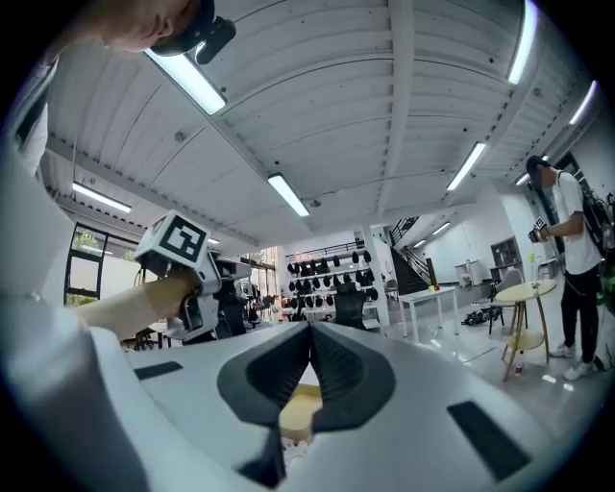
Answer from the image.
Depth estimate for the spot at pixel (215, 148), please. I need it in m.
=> 1.50 m
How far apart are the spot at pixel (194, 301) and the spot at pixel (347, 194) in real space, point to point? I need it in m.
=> 3.18 m
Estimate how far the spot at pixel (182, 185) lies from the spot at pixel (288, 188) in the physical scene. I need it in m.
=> 1.92 m
